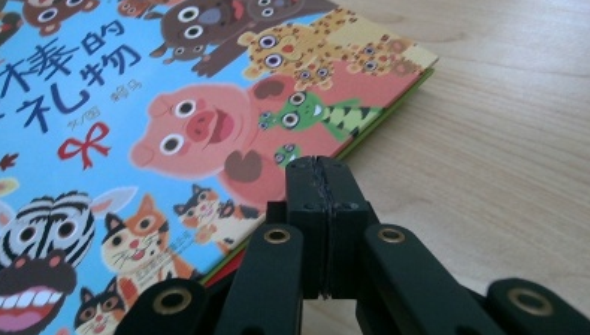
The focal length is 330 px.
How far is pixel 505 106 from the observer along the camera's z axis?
14.5 centimetres

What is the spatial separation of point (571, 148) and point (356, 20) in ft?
0.345

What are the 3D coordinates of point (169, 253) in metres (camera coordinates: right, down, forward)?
(-0.042, 0.029, 0.109)

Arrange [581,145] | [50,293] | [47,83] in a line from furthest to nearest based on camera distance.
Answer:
1. [47,83]
2. [581,145]
3. [50,293]

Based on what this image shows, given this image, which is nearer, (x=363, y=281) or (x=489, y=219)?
(x=363, y=281)

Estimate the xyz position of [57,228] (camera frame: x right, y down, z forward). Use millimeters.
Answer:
(-89, 23, 118)

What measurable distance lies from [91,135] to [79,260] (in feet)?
0.183

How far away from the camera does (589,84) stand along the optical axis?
0.145m

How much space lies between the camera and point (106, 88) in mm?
152

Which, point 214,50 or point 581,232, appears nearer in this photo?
point 581,232

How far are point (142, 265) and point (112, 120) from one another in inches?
2.75

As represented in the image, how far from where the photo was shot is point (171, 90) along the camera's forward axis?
0.145m

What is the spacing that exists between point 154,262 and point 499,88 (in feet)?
0.532

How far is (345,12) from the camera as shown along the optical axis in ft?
0.516

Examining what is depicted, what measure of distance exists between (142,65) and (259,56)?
0.192ft

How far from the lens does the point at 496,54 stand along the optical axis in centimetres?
16.0

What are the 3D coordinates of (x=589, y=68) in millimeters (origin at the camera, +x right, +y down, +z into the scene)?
(134, -45, 149)

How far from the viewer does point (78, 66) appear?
162mm

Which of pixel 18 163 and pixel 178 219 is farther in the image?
pixel 18 163

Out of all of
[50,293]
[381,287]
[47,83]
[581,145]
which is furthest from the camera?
[47,83]

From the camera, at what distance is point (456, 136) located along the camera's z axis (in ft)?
0.462

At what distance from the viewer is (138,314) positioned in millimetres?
51

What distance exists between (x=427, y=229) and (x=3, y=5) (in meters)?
0.278
